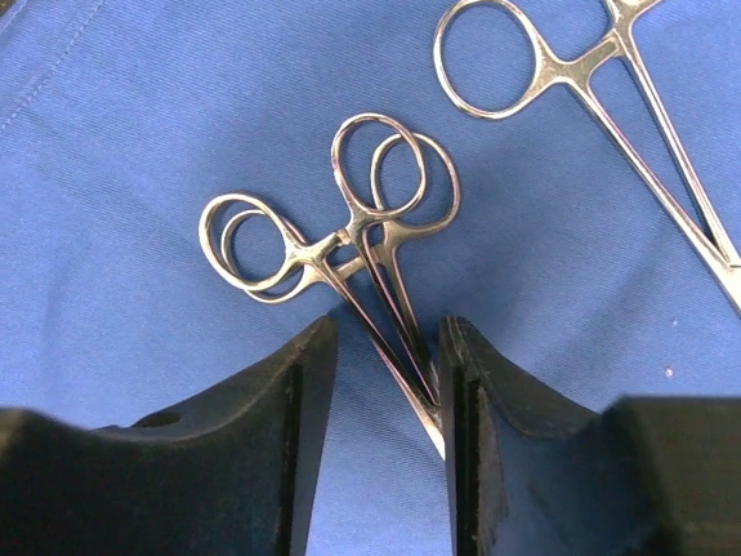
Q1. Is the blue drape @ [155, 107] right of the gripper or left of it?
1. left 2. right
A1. 1

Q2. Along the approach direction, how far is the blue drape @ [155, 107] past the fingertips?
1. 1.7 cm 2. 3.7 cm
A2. 2

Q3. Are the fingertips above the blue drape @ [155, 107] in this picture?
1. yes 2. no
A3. 2

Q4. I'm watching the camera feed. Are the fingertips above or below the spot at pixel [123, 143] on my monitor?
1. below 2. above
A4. 1

